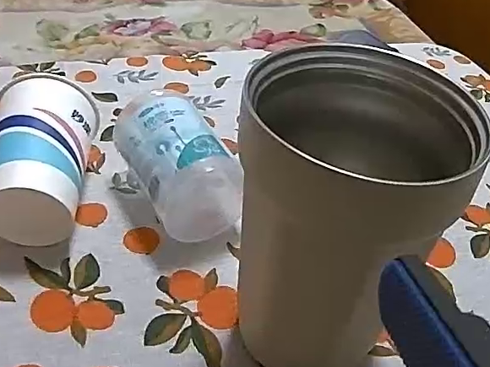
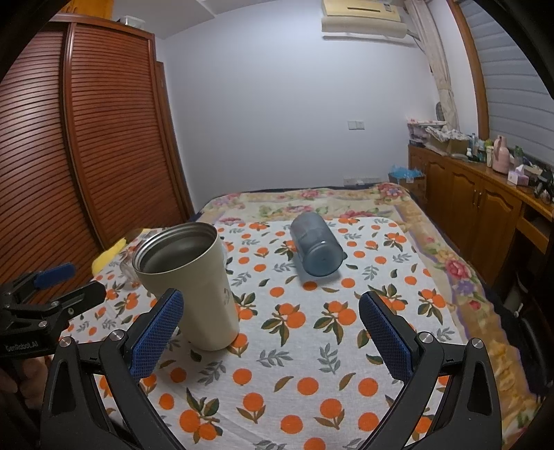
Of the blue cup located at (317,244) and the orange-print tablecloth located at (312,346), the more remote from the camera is the blue cup.
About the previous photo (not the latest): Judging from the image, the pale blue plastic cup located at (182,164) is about 100 mm long.
